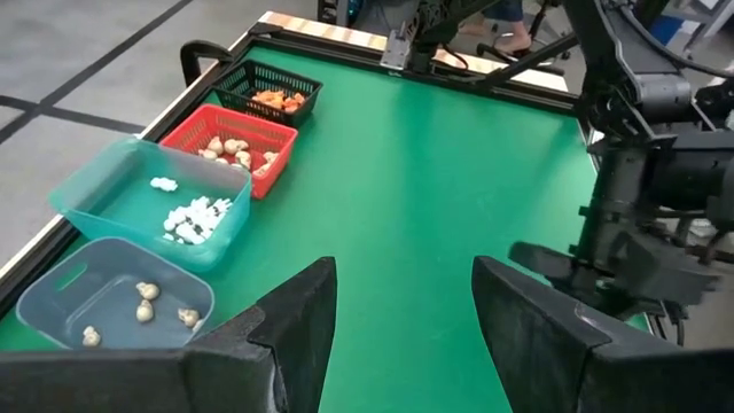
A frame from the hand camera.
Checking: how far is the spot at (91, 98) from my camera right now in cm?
182.0 centimetres.
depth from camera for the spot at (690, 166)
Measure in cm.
29.3 centimetres.
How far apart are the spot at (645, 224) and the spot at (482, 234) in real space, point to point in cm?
23.4 centimetres.
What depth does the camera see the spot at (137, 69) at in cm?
203.5 centimetres.
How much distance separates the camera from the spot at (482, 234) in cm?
54.3 centimetres.
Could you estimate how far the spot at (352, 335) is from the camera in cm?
41.2 centimetres.
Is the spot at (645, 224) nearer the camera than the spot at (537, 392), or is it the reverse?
The spot at (537, 392).
